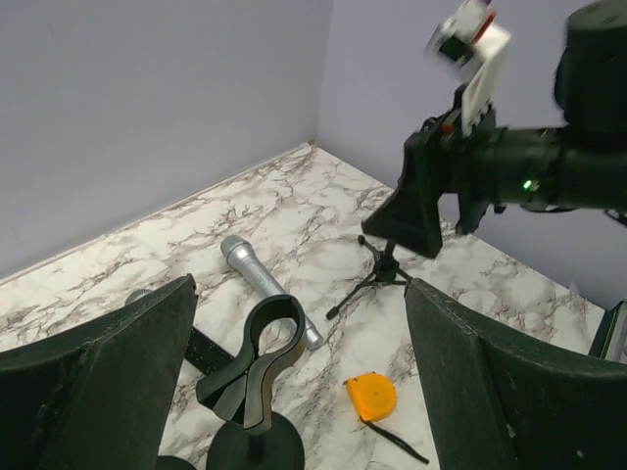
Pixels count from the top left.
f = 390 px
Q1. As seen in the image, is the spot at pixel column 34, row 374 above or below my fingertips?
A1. below

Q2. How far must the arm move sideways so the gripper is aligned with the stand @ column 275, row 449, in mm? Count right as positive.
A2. -39

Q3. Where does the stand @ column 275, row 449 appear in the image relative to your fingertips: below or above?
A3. below

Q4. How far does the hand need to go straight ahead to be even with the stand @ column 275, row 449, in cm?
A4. 1.3

